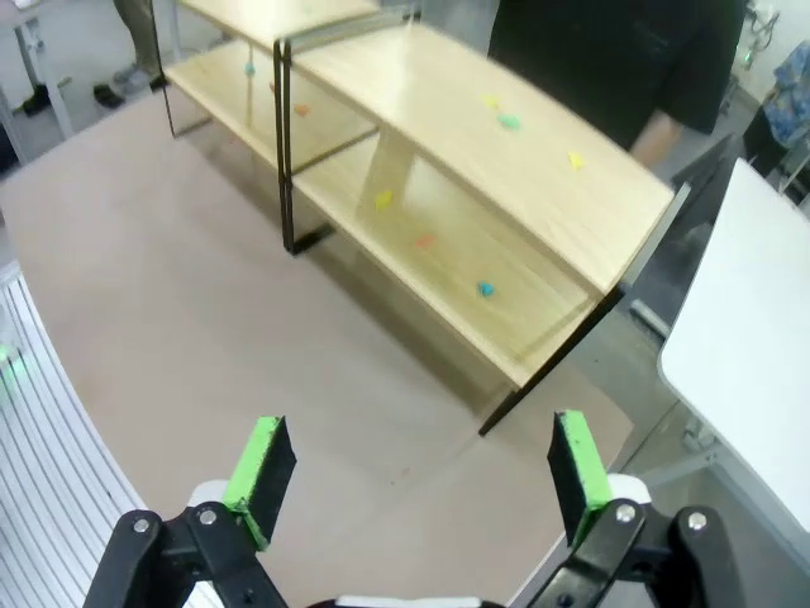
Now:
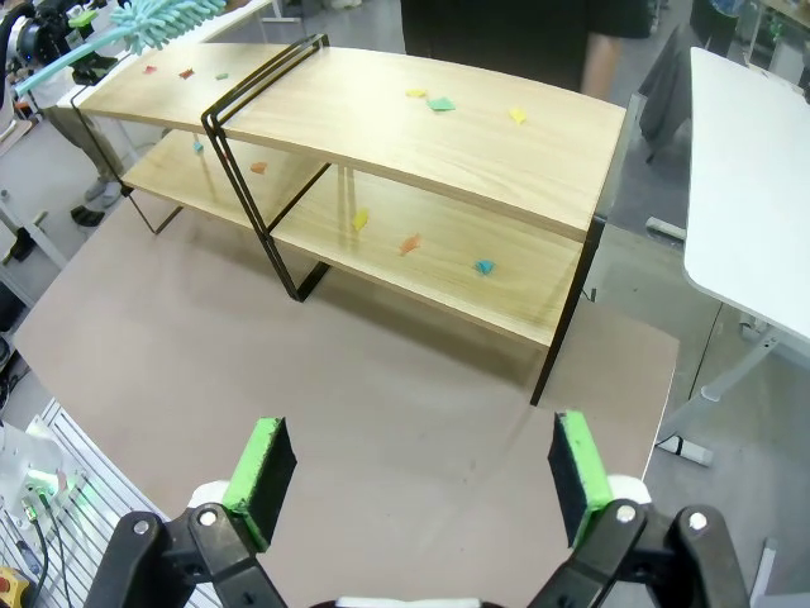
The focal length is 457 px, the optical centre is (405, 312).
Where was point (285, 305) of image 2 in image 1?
[277, 255]
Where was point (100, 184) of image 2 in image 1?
[132, 70]
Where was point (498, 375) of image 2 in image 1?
[456, 394]
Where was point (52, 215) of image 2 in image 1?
[75, 84]
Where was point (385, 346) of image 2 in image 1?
[358, 328]
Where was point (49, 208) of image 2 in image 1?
[76, 75]
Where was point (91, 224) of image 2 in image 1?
[109, 106]
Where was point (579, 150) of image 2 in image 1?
[622, 215]
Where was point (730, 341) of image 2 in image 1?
[670, 443]
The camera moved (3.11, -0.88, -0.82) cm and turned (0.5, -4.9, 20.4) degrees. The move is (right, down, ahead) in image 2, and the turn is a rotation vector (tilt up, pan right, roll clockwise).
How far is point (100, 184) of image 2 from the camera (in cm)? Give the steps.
In image 1: (132, 70)
Lens distortion: too large to triangulate
Estimated depth ~ 230.4 cm
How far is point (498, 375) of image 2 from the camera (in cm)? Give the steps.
In image 1: (456, 394)
Lens distortion: small
Without the rotation = (456, 394) rotated by (-0.5, 4.9, -20.4) degrees = (522, 369)
Disparity in x = 522 - 498 = 24 px
Pixels from centre = 522 - 405 = 117 px
Depth = (focal length * move right - pixels from centre * move ahead) / disparity = (457 * 3.11 - 117 * (-0.82)) / 24 = (1421.27 - (-95.94)) / 24 = 1517.21 / 24 = 63.2 cm
